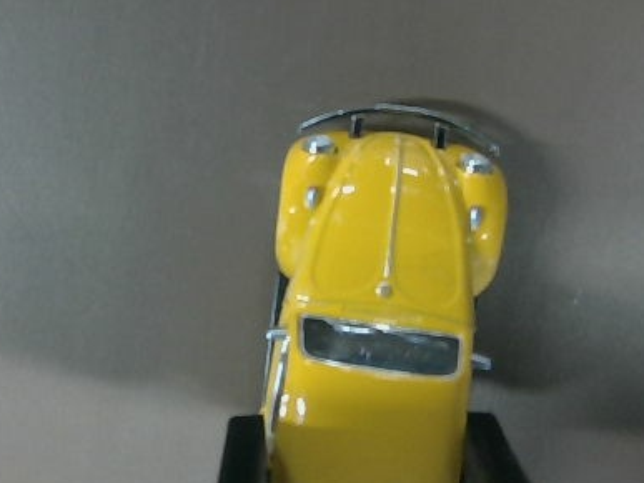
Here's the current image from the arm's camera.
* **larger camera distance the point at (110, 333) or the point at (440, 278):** the point at (110, 333)
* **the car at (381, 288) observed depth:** 14.6 centimetres
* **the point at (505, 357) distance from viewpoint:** 18.7 centimetres
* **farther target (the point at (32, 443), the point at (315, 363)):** the point at (32, 443)
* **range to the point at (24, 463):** 19.6 centimetres
